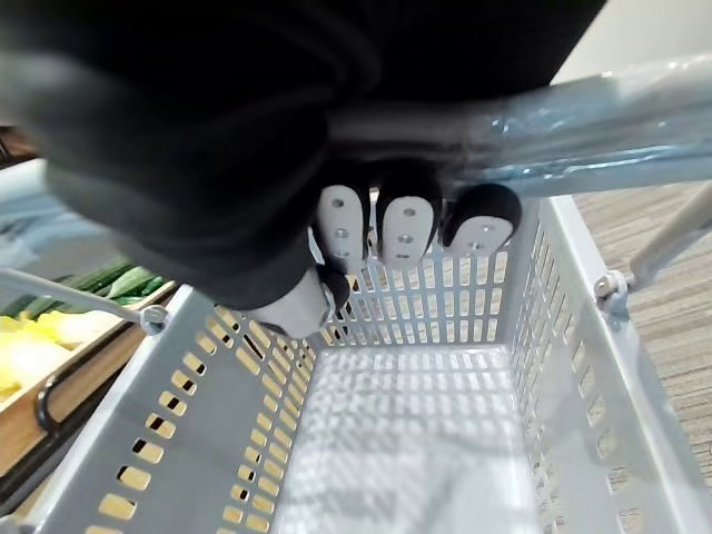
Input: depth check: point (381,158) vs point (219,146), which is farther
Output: Point (381,158).
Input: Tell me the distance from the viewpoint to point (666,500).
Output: 3 inches.
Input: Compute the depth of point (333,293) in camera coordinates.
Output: 4 inches.
